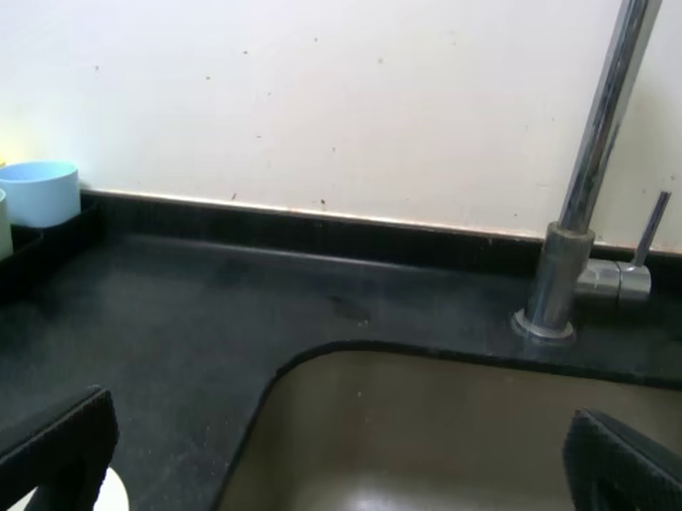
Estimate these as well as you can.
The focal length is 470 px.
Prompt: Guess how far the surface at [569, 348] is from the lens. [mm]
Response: 377

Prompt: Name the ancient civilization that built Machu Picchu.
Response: The Inca

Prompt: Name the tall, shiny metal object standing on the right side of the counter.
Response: A faucet

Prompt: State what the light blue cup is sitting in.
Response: A black tray or holder

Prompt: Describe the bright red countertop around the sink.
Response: The countertop is black, not red.

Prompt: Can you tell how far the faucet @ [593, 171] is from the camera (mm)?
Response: 345

